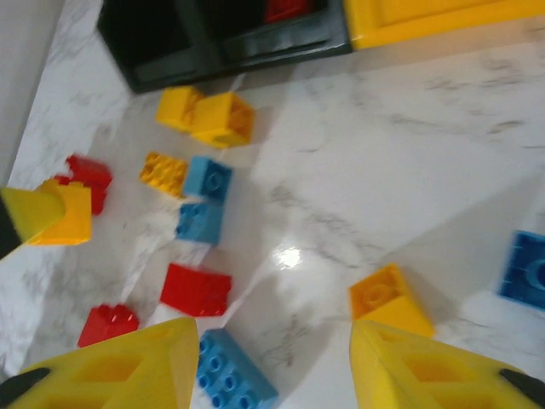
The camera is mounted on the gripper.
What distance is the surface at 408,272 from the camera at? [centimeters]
The surface at 408,272 sits about 19.1 cm away.

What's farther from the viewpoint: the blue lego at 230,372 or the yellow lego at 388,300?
That's the blue lego.

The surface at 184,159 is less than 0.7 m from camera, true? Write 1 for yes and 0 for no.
1

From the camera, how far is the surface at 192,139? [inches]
The depth is 12.6 in.

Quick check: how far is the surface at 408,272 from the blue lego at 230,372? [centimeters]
Straight line: 12.9 cm.

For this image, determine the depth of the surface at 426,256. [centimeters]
18.8 cm, roughly.

